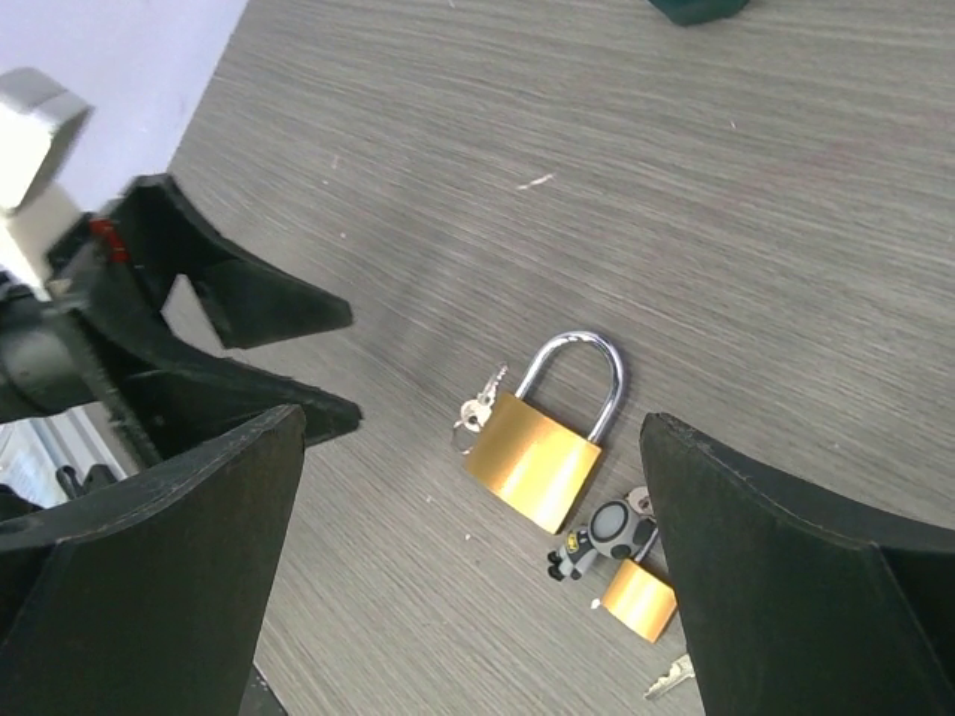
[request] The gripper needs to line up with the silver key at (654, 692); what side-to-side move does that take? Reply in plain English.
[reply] Compared with the fingertips, the silver key at (654, 692) sits off to the side by 3.3in right.
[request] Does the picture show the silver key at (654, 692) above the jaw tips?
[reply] No.
